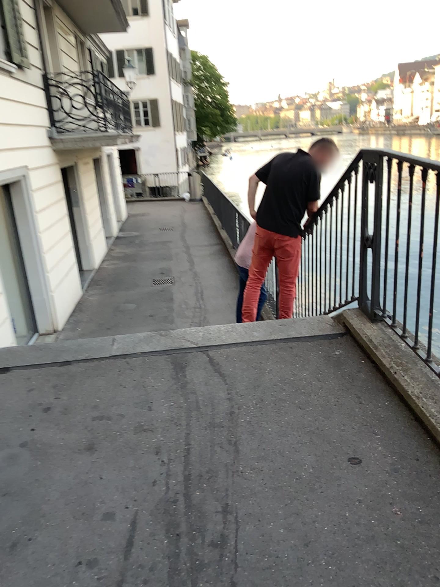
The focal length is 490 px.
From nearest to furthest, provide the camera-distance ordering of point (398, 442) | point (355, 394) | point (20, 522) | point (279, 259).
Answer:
point (20, 522), point (398, 442), point (355, 394), point (279, 259)

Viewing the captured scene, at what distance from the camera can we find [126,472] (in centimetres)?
205

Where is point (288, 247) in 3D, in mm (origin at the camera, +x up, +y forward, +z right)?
(368, 4051, 566)

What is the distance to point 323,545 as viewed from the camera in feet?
5.48

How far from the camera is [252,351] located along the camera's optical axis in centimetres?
300

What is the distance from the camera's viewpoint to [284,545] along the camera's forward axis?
1678mm

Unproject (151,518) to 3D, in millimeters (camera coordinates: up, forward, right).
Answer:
(-845, 1815, -260)

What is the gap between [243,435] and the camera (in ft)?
7.32

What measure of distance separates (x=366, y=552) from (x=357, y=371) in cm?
117

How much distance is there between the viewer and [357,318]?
3.03 m

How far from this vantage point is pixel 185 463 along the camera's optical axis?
6.84 feet

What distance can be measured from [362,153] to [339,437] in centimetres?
154

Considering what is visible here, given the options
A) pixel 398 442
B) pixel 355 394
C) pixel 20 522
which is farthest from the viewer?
pixel 355 394

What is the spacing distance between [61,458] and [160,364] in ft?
2.90

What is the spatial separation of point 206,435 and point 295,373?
27.7 inches

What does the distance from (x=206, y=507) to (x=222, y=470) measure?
0.20m

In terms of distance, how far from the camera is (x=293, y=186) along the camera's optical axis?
3850 millimetres

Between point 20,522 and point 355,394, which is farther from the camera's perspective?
point 355,394

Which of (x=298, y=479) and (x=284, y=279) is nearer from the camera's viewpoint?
(x=298, y=479)

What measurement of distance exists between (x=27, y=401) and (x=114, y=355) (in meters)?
0.60

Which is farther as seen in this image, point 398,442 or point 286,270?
point 286,270

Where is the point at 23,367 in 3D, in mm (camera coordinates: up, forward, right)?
(-465, 3012, -1227)

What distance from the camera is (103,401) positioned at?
2572 millimetres
